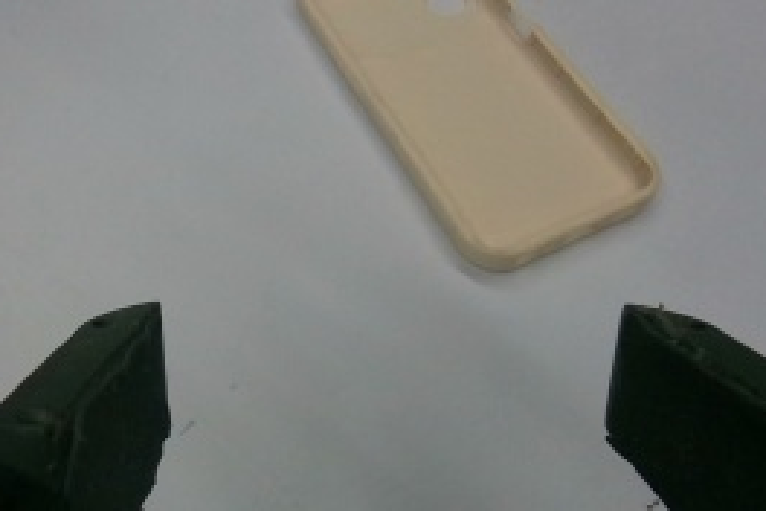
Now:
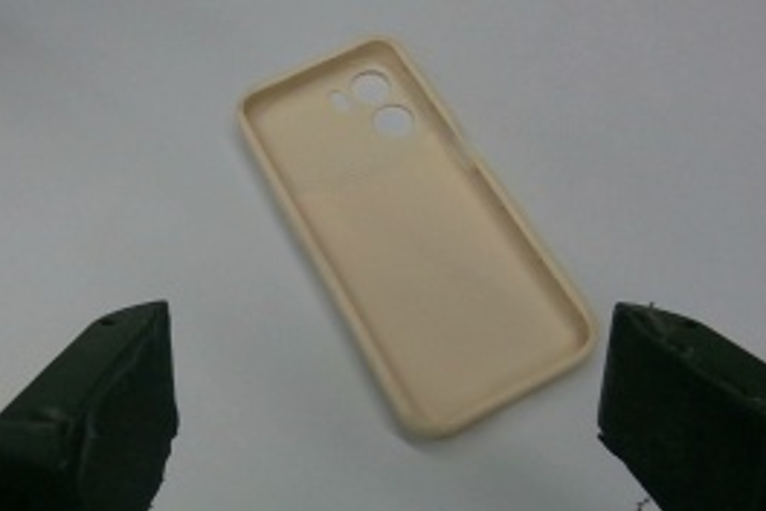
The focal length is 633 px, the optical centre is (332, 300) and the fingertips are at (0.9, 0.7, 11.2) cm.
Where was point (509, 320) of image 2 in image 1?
[569, 168]
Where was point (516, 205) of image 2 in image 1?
[573, 71]
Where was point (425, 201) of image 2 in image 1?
[481, 68]
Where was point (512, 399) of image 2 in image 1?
[575, 236]
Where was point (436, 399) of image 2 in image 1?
[499, 234]
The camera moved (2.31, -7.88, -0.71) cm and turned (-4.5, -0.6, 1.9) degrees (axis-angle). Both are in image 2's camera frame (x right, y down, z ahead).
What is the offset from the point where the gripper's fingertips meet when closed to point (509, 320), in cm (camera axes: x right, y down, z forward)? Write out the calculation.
In image 1: (569, 168)
Lens distortion: small
With the camera's turn undone = (569, 168) rotated by (4.5, 0.6, -1.9) degrees = (576, 106)
Disparity in y = 106 - 320 = -214 px
Pixels from centre = 106 - 300 = -194 px
Depth = (focal length * move down - pixels from centre * move ahead) / disparity = (633 * (-7.88) - (-194) * (-0.71)) / (-214) = (-4988.04 - 137.74) / (-214) = -5125.78 / (-214) = 24.0 cm
Right of the camera = (x - centre x) * depth / focal length = (509 - 332) * 24.0 / 633 = 6.7 cm
Down from the camera = (y - centre y) * depth / focal length = (320 - 300) * 24.0 / 633 = 0.8 cm
From the fingertips = (right, down, depth) - fingertips = (6.7, 0.8, 24.0) - (0.9, 0.7, 11.2) = (5.8, 0.1, 12.8) cm
Would closing now pinch that exact spot? no
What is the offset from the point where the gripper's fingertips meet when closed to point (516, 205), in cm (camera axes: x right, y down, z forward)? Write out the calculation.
In image 1: (573, 71)
Lens distortion: small
With the camera's turn undone = (573, 71) rotated by (4.5, 0.6, -1.9) degrees = (580, 4)
Disparity in y = 4 - 205 = -201 px
Pixels from centre = 4 - 300 = -296 px
Depth = (focal length * move down - pixels from centre * move ahead) / disparity = (633 * (-7.88) - (-296) * (-0.71)) / (-201) = (-4988.04 - 210.16) / (-201) = -5198.2 / (-201) = 25.9 cm
Right of the camera = (x - centre x) * depth / focal length = (516 - 332) * 25.9 / 633 = 7.5 cm
Down from the camera = (y - centre y) * depth / focal length = (205 - 300) * 25.9 / 633 = -3.9 cm
From the fingertips = (right, down, depth) - fingertips = (7.5, -3.9, 25.9) - (0.9, 0.7, 11.2) = (6.6, -4.6, 14.7) cm
Would closing now pinch that exact spot? no
